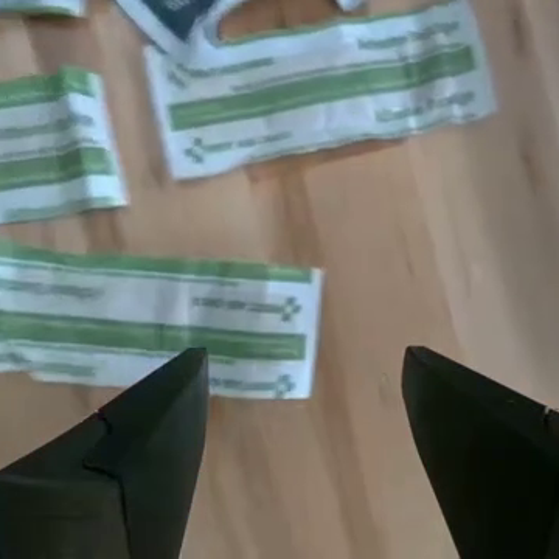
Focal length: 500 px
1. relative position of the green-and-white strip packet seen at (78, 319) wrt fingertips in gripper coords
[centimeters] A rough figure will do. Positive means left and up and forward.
(+6, +0, +2)
